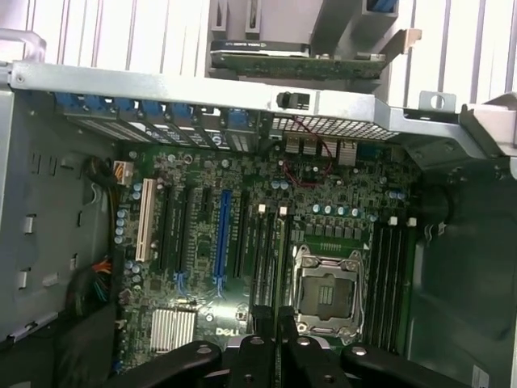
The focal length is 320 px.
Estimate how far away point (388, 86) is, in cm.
36.0
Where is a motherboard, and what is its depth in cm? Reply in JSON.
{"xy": [223, 234], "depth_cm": 33.1}
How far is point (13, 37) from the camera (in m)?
0.225
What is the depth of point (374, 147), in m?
0.329
